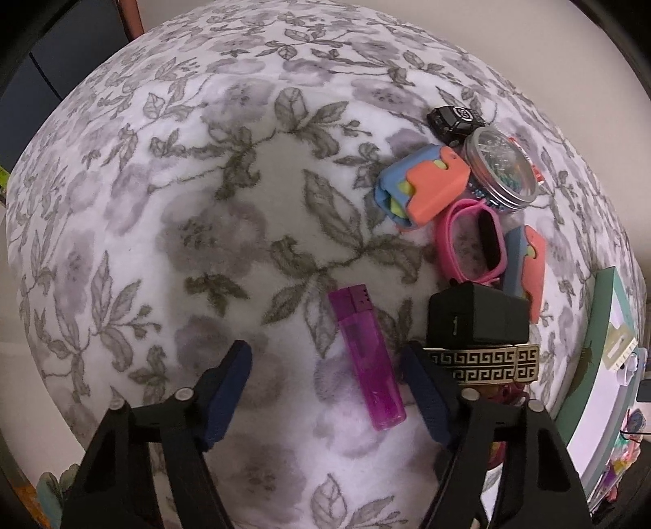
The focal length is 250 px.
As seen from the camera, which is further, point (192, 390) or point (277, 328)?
point (277, 328)

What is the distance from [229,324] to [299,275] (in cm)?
4.7

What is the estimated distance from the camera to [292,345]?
128 mm

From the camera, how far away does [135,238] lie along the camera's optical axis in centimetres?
13.1

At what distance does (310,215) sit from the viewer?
0.470 ft

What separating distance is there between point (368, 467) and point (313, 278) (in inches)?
4.67

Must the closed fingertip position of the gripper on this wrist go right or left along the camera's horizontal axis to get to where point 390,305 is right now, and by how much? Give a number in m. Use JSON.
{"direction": "right", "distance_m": 0.037}

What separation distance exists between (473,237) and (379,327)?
98 millimetres

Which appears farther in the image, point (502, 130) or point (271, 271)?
point (502, 130)

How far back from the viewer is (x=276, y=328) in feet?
0.423

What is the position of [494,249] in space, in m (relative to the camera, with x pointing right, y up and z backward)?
(0.112, 0.020, -0.137)

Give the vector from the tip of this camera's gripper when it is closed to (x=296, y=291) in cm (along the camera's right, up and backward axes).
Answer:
(-1.5, 2.9, -0.3)

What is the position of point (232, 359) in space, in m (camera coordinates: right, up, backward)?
(-0.037, -0.032, -0.092)

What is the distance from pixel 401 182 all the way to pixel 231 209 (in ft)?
0.335

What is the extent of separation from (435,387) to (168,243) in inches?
6.30

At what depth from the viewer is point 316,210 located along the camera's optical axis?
144 mm

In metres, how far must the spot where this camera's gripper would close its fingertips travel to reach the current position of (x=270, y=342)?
0.029

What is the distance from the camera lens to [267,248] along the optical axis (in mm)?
137

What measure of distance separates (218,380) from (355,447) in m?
0.090

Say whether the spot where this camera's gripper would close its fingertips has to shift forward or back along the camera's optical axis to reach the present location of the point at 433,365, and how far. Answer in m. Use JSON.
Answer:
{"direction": "back", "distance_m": 0.039}

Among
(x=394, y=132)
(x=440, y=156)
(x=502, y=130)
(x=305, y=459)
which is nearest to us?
(x=305, y=459)

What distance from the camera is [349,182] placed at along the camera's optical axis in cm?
15.0

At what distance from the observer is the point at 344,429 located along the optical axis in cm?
12.1

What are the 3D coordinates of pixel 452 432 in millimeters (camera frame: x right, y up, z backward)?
(41, -48, -61)

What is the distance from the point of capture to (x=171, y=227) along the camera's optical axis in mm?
135

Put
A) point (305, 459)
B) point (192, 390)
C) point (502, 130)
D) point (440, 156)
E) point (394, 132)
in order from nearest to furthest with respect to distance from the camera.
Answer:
point (192, 390)
point (305, 459)
point (440, 156)
point (394, 132)
point (502, 130)
